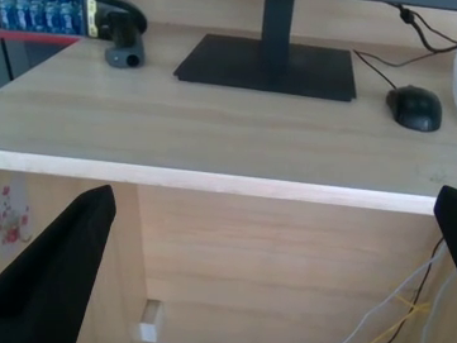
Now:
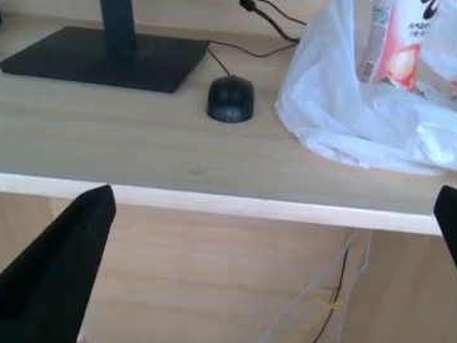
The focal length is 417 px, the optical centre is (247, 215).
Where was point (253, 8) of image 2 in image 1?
[411, 20]
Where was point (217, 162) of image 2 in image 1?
[453, 173]
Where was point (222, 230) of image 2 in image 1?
[311, 234]
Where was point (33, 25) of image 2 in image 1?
[166, 32]
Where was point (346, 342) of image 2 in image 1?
out of view
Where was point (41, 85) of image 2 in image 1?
[225, 93]
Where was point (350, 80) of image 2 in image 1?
out of view
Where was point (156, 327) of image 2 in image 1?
[226, 329]
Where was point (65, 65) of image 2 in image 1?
[236, 73]
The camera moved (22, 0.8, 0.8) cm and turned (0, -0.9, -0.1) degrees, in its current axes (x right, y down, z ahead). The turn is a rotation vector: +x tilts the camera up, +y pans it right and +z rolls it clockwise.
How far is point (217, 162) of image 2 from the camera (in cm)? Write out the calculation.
Match in image 1: (453, 173)
Lens distortion: small
Corrected for the turn = (453, 173) rotated by (0, 0.9, 0.1) degrees = (461, 173)
Shift in x = 461 - 217 = 244 px
Pixels from centre = 461 - 247 = 214 px
Depth = (focal length · move right - pixels from centre · move ahead) / shift = (417 · 22 - 214 · 0.8) / 244 = (9174 - 171.2) / 244 = 9002.8 / 244 = 36.9 cm
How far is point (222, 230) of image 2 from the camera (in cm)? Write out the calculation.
Match in image 1: (311, 234)
Lens distortion: small
Corrected for the turn = (311, 234) rotated by (0, 0.9, 0.1) degrees = (318, 234)
Shift in x = 318 - 222 = 96 px
Pixels from centre = 318 - 247 = 71 px
Depth = (focal length · move right - pixels from centre · move ahead) / shift = (417 · 22 - 71 · 0.8) / 96 = (9174 - 56.8) / 96 = 9117.2 / 96 = 95.0 cm
